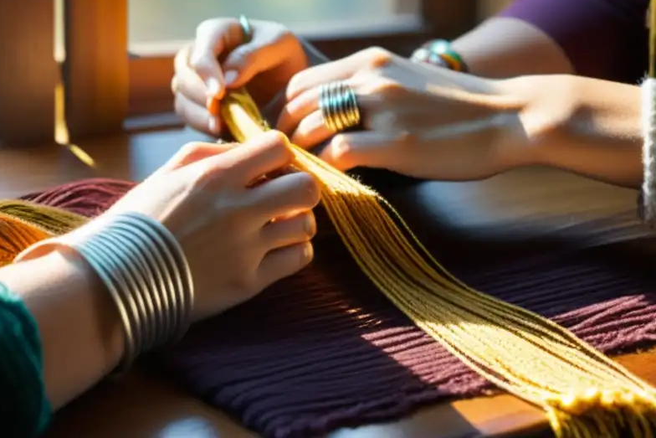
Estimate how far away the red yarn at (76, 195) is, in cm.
92.4
